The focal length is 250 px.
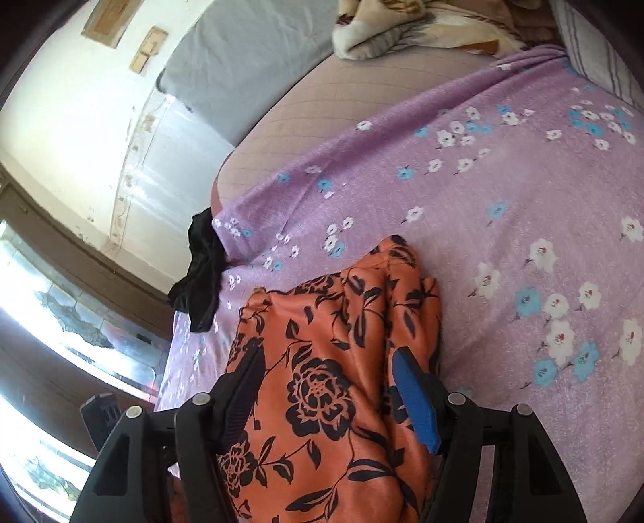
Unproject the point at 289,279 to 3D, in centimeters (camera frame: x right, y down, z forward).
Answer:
(-5.6, -0.5, 37.3)

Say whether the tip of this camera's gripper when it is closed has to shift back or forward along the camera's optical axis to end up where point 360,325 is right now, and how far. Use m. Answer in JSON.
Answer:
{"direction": "forward", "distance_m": 0.036}

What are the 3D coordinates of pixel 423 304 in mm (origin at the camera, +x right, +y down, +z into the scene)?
(72, 16, 173)

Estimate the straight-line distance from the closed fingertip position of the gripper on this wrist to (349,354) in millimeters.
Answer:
36

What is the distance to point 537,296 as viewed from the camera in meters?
0.119

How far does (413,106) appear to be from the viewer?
0.257 meters

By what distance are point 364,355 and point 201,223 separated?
1.988 ft

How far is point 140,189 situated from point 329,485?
1.093 m

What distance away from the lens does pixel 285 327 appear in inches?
9.90

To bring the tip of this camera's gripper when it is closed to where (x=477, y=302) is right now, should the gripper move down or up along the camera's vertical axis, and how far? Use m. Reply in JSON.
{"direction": "up", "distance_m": 0.022}

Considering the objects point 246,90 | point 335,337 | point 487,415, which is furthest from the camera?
point 246,90

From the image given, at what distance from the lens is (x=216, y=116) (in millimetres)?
442

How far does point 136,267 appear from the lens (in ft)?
3.421

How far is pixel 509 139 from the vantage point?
181mm

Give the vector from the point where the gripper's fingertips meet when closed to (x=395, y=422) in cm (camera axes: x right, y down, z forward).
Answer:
(3.8, 4.4, -0.7)

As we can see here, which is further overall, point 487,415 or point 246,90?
point 246,90

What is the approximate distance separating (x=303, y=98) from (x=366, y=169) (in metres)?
0.187

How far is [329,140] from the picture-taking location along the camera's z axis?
13.16 inches

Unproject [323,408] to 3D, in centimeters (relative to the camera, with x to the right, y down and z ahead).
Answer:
(-0.2, 8.7, 15.6)

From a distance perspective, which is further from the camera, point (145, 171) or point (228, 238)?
point (145, 171)

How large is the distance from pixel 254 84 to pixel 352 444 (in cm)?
60.2

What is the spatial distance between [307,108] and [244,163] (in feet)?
0.583

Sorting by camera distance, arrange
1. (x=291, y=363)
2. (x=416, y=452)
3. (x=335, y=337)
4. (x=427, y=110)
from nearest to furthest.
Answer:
1. (x=416, y=452)
2. (x=335, y=337)
3. (x=291, y=363)
4. (x=427, y=110)

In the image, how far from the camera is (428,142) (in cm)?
26.6

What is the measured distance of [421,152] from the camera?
0.898 ft

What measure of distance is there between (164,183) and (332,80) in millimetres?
747

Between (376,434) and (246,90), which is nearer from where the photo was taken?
(376,434)
